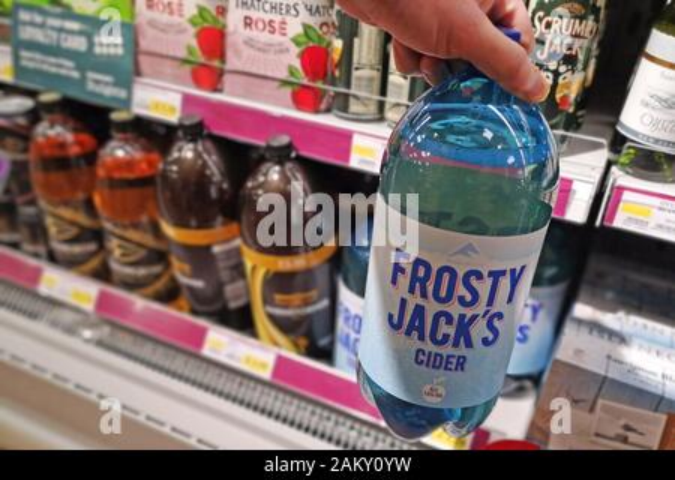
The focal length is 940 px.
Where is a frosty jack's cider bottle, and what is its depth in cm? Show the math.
Position in the image: (455, 254)
Opposite edges: (416, 437), (509, 32)
Size in pixels = sqrt((509 - 416)^2 + (437 - 32)^2) = 416 px
Real size ≈ 33.8 cm
Depth = focal length * real size / size in pixels = 940 * 33.8 / 416 = 76.4 cm
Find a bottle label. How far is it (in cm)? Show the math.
Position in the image: (444, 312)
Opposite edges: (401, 398), (483, 236)
Size in pixels = sqrt((483 - 401)^2 + (398 - 236)^2) = 182 px
Real size ≈ 14.8 cm
Depth = focal length * real size / size in pixels = 940 * 14.8 / 182 = 76.4 cm
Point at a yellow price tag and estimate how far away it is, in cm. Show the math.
Position in the image: (69, 290)
Opposite edges: (41, 278), (95, 300)
Size in pixels = sqrt((95 - 41)^2 + (300 - 278)^2) = 58 px
Real size ≈ 7.7 cm
Depth = focal length * real size / size in pixels = 940 * 7.7 / 58 = 124.8 cm
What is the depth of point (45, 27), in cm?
108.7
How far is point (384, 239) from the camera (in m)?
0.76
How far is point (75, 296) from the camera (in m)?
1.24
